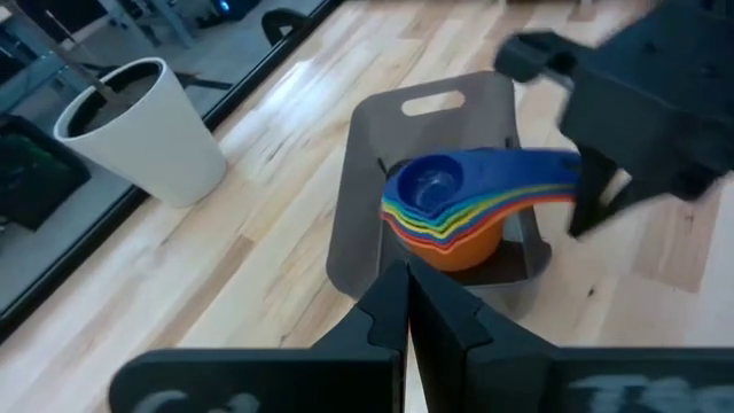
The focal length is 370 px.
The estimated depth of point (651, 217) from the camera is 27.4 cm.
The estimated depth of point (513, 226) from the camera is 30.0 cm.
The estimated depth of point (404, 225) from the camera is 25.7 cm.
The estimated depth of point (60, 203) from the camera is 236.1 cm.
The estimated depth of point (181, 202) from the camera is 45.2 cm.
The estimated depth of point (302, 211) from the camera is 39.1 cm.
